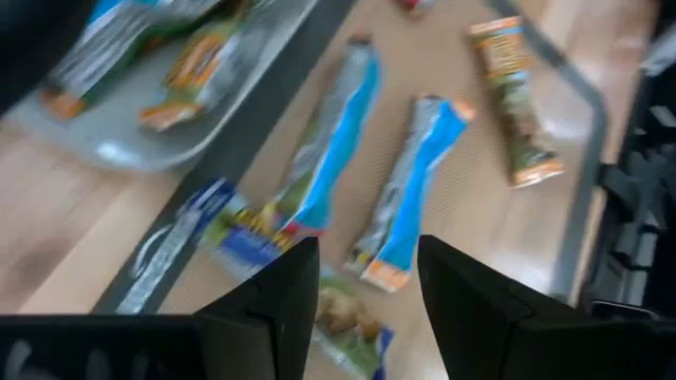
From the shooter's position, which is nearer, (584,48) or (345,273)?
(345,273)

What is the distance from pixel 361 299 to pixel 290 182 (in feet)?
0.278

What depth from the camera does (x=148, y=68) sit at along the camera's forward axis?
0.169 meters

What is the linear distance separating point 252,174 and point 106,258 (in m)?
0.080

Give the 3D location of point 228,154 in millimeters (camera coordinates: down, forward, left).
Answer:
(-21, 187, 61)

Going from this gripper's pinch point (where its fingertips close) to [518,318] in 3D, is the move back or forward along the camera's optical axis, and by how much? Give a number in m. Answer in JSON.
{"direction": "back", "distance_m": 0.051}

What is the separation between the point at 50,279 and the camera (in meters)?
0.147

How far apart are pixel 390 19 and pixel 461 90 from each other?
0.077 m

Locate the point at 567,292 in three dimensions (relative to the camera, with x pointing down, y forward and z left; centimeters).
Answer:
(8.4, 28.6, -19.2)

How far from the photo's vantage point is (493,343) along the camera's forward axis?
0.208ft

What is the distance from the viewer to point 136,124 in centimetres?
16.5

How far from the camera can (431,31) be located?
26.4cm

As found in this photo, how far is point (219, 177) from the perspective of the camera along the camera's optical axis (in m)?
0.183

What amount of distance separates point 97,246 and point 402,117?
0.193m

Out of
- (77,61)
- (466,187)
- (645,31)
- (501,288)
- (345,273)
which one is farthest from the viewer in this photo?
(645,31)

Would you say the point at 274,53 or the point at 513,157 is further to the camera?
the point at 513,157

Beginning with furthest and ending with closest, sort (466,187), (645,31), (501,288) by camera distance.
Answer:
1. (645,31)
2. (466,187)
3. (501,288)

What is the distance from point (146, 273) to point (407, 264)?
0.140 metres

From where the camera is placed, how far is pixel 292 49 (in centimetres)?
21.2

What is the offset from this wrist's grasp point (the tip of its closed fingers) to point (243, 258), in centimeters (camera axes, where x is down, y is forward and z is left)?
(1.1, 4.8, 5.5)

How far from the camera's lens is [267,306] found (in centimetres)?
6.3

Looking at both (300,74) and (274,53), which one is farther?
(300,74)

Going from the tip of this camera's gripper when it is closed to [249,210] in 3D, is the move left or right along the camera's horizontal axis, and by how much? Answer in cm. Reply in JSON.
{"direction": "left", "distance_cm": 5.5}

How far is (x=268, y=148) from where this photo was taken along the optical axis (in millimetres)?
198

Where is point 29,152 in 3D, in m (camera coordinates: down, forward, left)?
(-0.018, 0.150, 0.138)

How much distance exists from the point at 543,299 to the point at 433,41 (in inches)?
9.62

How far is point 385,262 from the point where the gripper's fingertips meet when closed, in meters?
0.096
